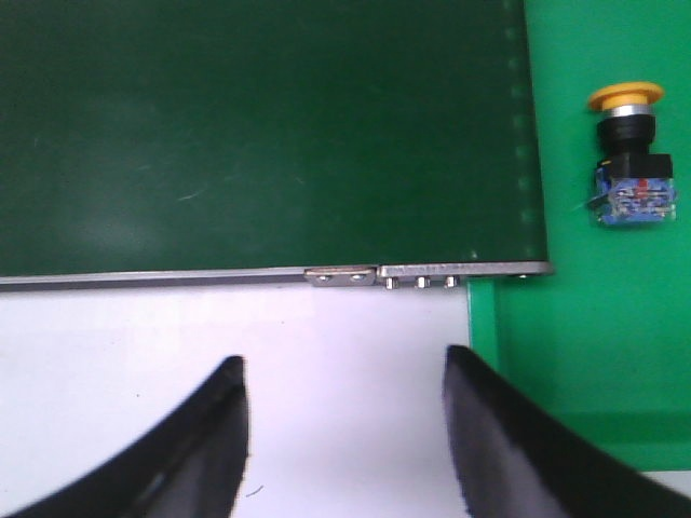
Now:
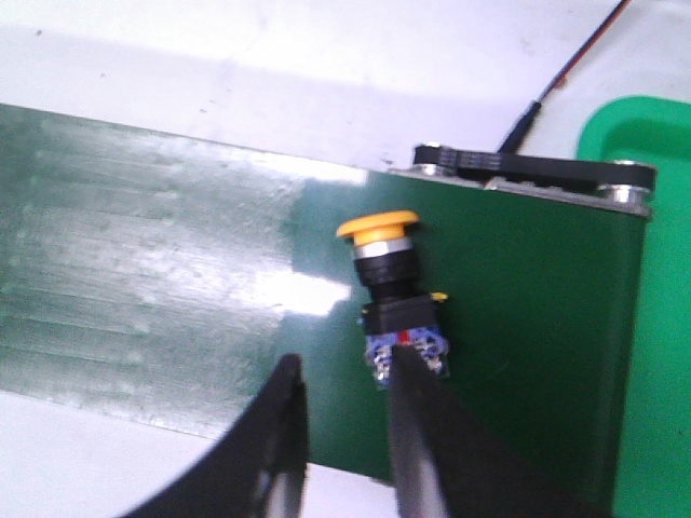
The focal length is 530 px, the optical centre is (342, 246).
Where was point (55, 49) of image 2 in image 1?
out of view
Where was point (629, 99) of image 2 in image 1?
out of view
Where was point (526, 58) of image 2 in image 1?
out of view
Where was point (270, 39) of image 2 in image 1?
out of view
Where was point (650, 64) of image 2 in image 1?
out of view
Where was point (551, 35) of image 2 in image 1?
out of view
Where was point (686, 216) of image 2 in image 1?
out of view
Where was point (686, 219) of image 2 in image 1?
[566, 0]
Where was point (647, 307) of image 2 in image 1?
[548, 87]
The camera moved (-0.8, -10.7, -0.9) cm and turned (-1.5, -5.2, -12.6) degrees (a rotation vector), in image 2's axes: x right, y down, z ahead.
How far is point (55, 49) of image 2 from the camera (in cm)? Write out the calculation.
Match in image 1: out of view, so can't triangulate
Depth by eye ≈ 35.8 cm
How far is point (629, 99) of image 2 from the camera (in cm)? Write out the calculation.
Match in image 1: out of view, so can't triangulate
Depth by eye ≈ 30.4 cm
